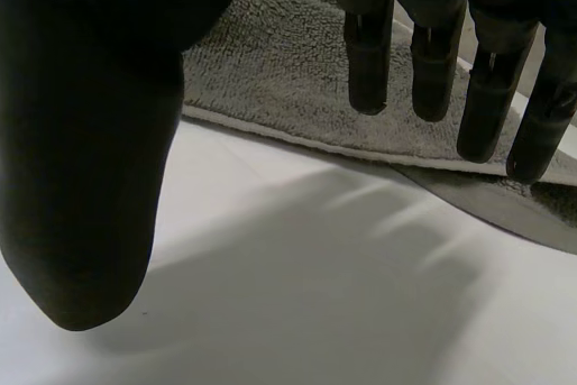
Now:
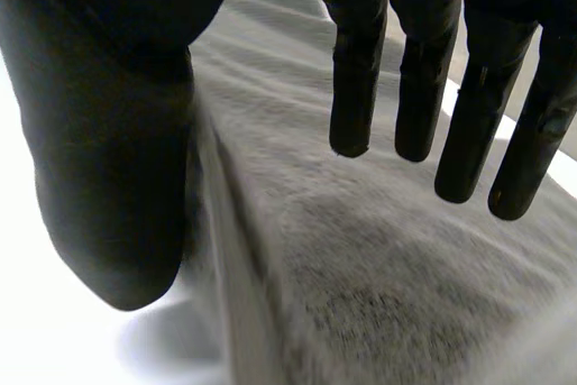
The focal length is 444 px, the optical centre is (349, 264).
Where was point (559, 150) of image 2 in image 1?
hidden
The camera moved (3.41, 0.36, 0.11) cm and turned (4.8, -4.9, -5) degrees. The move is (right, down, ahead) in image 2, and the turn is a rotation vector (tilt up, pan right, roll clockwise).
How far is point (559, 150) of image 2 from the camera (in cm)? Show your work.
In image 1: hidden, so can't triangulate
Depth by eye ≈ 59.7 cm
